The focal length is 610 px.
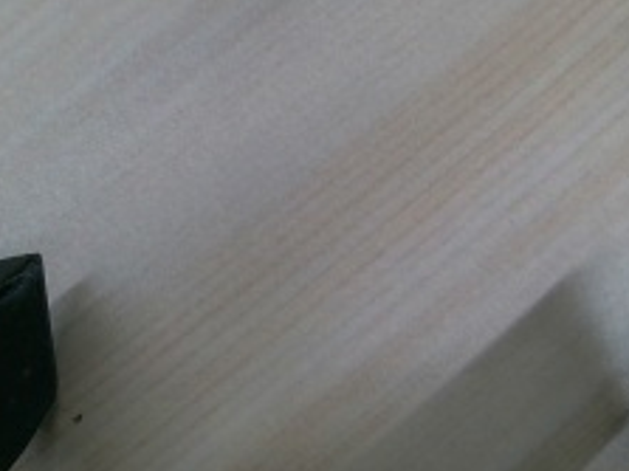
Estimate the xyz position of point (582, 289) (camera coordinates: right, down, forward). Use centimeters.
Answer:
(4.6, 0.9, 10.7)

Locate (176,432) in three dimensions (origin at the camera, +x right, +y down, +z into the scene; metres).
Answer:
(-0.022, 0.032, 0.097)

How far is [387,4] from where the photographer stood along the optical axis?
11.3 centimetres

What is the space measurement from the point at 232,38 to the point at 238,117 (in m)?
0.01

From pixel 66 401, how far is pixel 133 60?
59 millimetres

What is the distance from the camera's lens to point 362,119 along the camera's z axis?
0.11 m

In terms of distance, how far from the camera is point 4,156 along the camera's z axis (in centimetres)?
10.2

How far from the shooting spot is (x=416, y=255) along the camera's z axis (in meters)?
0.11

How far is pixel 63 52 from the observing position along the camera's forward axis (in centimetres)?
10.6

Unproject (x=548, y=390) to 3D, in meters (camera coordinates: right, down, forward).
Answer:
(0.039, 0.026, 0.104)

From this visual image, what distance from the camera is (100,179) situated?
0.10 meters

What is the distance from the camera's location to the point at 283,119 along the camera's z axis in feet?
0.35

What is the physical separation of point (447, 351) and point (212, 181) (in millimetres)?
49

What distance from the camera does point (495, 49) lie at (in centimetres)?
11.3

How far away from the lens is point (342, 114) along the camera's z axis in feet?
0.36

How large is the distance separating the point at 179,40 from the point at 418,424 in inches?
3.06

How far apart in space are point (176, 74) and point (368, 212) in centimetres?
4.1
